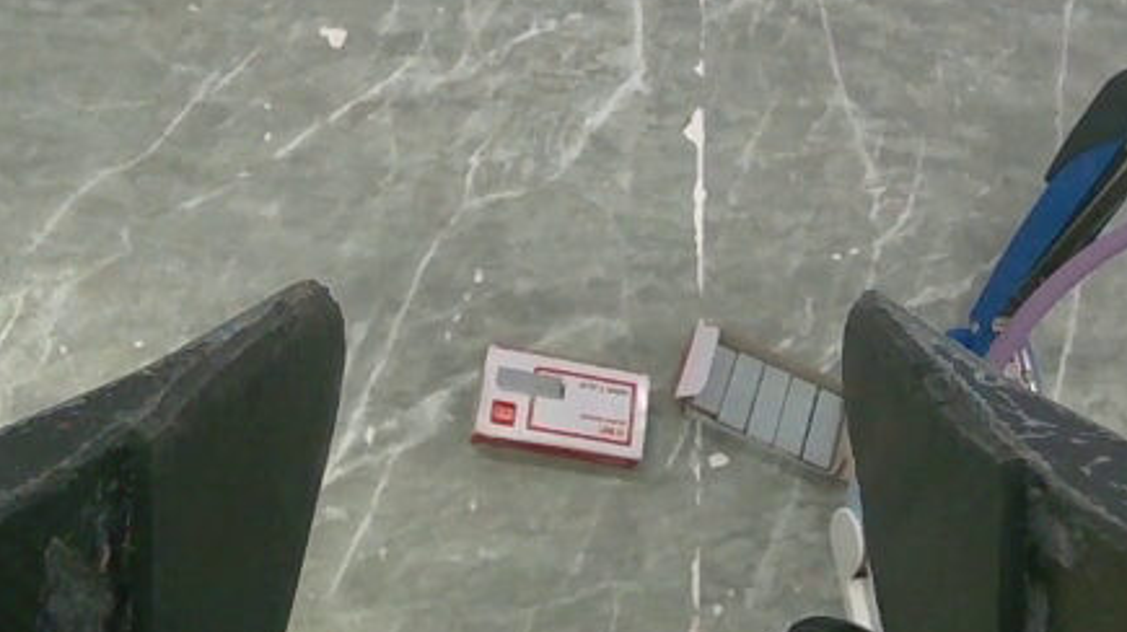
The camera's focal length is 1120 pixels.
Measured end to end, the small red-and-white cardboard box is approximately 6.7 centimetres.
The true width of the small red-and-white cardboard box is 3.8 centimetres.
